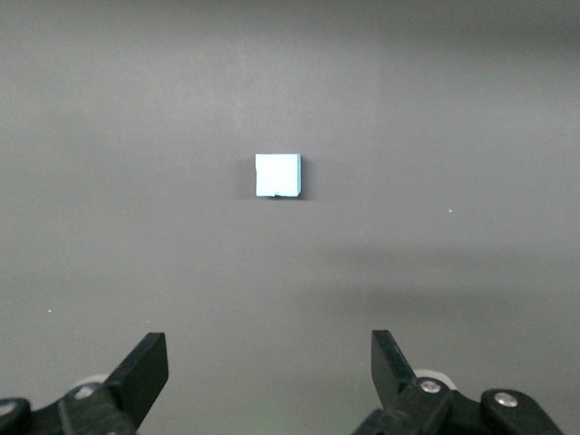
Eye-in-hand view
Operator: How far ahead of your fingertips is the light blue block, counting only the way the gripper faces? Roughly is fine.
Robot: 0.36 meters.
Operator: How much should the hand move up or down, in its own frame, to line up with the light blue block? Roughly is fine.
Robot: Up by 0.11 meters.
